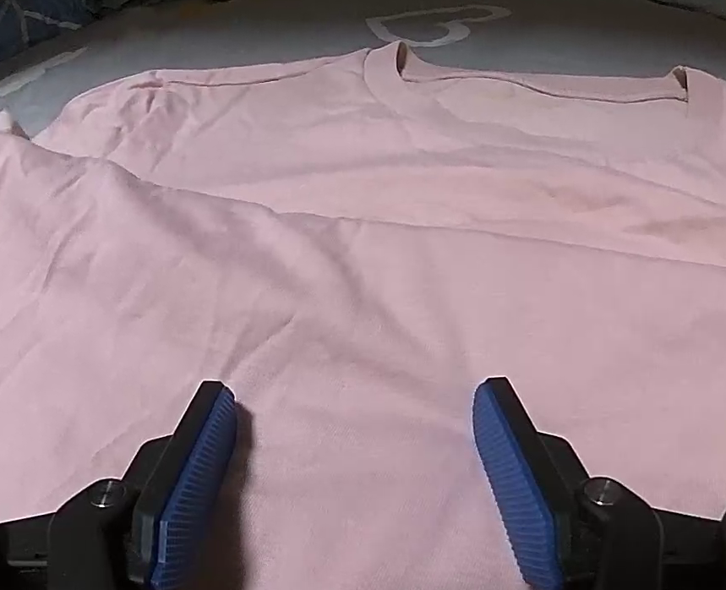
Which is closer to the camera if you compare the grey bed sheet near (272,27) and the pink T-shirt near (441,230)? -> The pink T-shirt
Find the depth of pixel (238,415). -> ~11.4 centimetres
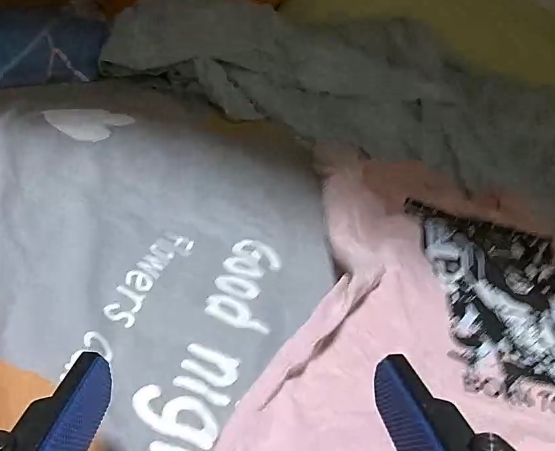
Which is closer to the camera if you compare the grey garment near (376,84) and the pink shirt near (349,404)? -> The pink shirt
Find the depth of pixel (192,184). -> ~36.2 centimetres
